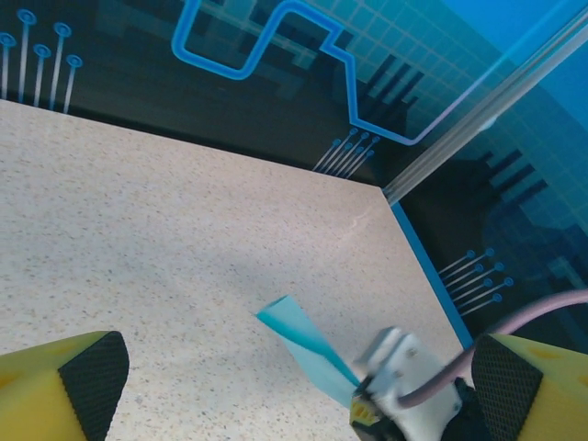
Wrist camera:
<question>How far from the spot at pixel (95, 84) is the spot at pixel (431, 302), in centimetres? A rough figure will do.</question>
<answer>Looks like 76 centimetres.</answer>
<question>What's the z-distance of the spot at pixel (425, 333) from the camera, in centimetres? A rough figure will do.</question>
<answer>I'd estimate 71 centimetres.</answer>
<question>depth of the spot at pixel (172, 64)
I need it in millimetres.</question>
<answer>545 millimetres, roughly.</answer>
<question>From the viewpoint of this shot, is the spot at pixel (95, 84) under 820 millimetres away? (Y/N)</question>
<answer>Y</answer>
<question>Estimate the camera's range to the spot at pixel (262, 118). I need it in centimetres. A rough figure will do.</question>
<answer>It's about 68 centimetres away.</answer>
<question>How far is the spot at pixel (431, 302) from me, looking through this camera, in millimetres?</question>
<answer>Around 785 millimetres.</answer>
